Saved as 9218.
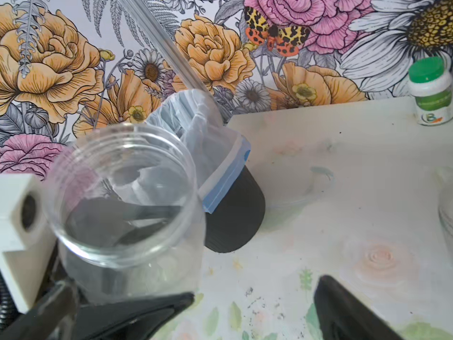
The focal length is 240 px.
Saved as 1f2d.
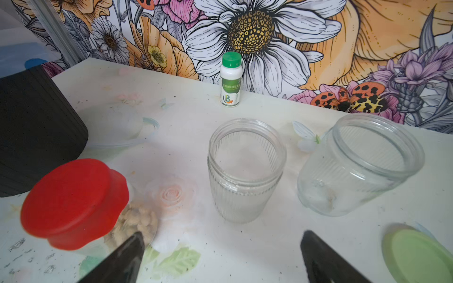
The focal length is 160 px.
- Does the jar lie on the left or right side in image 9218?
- right
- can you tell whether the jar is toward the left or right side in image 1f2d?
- left
